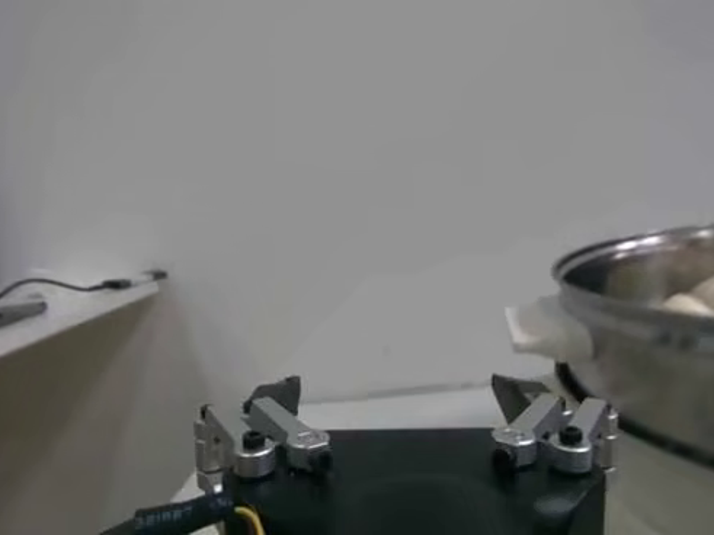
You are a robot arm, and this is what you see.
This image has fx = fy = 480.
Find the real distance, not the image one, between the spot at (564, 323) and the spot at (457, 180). 36.2cm
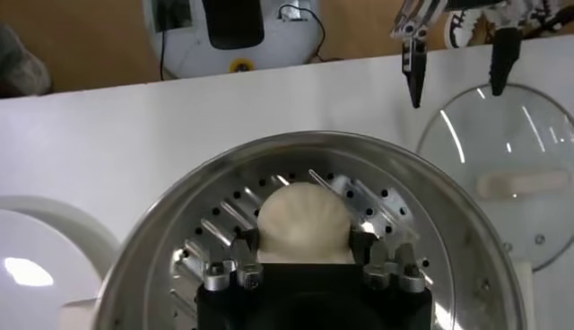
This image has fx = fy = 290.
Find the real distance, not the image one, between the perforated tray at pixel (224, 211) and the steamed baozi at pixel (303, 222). 7.8cm
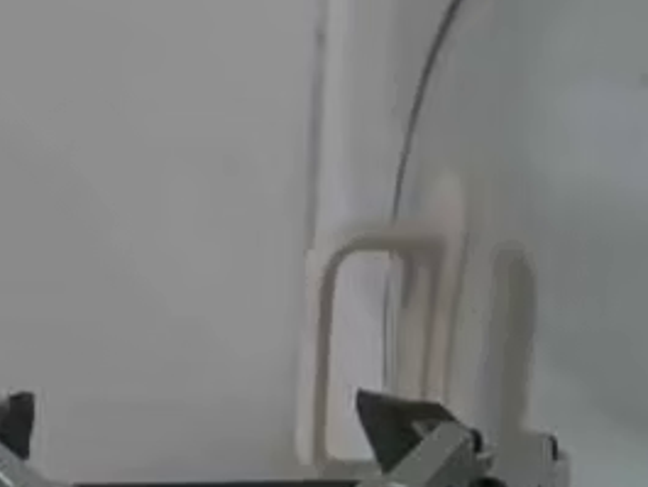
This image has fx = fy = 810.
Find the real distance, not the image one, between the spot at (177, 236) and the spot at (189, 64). 13.8cm
